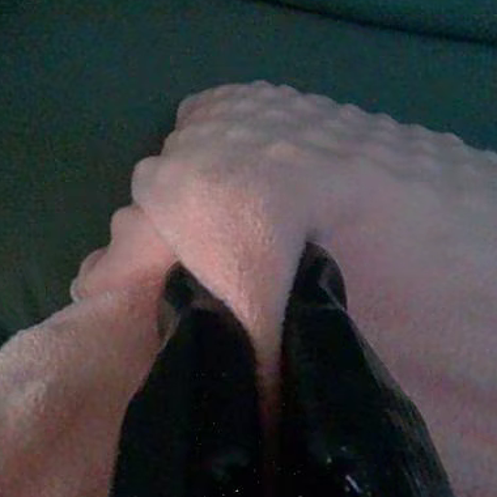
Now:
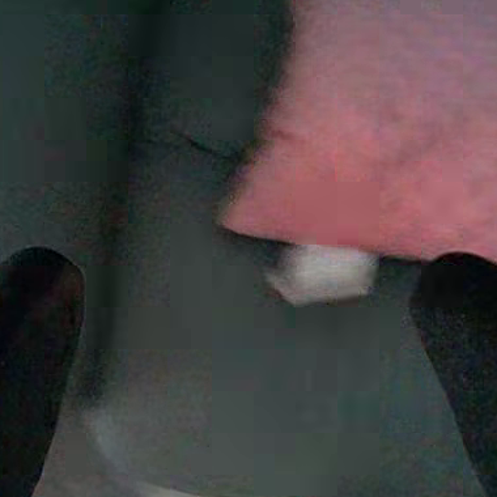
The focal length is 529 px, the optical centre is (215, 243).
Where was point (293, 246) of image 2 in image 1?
out of view
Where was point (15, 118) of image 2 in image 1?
out of view
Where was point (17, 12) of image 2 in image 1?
out of view
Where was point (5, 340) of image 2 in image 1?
on the gripper
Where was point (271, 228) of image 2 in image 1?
out of view
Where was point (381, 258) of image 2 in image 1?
out of view
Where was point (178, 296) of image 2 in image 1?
out of view
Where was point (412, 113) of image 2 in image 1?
out of view
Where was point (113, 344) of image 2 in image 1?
out of view
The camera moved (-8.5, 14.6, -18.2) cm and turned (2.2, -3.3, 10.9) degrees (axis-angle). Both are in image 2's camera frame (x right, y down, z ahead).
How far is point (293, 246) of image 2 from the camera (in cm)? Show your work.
In image 1: out of view, so can't triangulate
Depth by eye ≈ 33.9 cm
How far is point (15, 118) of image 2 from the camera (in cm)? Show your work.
In image 1: out of view, so can't triangulate
Depth by eye ≈ 30.9 cm
